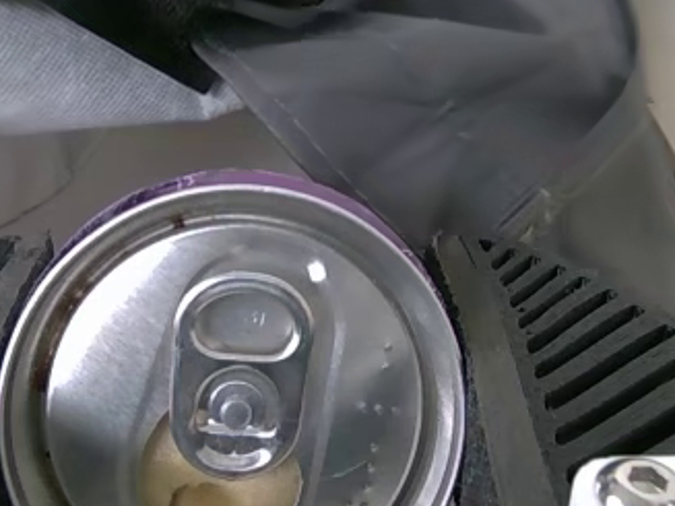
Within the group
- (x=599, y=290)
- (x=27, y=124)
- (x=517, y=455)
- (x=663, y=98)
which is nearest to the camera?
(x=517, y=455)

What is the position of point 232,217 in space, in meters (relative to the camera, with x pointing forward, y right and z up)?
(0.095, -0.012, 0.004)

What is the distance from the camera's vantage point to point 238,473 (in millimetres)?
91

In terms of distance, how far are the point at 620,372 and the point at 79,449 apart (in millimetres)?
60

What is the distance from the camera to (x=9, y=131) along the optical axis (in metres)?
0.22

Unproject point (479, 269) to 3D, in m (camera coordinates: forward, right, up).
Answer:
(0.108, 0.019, -0.002)

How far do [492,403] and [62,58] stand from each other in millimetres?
163

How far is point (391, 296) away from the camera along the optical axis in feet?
0.32

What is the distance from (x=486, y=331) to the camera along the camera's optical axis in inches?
3.73

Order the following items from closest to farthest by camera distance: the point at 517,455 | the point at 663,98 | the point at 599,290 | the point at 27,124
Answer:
1. the point at 517,455
2. the point at 599,290
3. the point at 27,124
4. the point at 663,98

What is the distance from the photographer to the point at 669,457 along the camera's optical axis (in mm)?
70

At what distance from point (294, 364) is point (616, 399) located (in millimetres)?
34

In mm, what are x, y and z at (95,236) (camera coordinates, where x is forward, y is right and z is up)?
(92, -28, 2)

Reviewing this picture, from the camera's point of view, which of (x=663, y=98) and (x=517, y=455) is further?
(x=663, y=98)

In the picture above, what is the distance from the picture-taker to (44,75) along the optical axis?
206 millimetres

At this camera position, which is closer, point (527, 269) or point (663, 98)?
point (527, 269)

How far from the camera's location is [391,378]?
3.78 inches

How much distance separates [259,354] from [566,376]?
0.03 meters

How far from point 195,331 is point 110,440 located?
1.6 centimetres

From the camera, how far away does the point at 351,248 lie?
0.10 meters

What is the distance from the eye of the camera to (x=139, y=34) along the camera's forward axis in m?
0.18
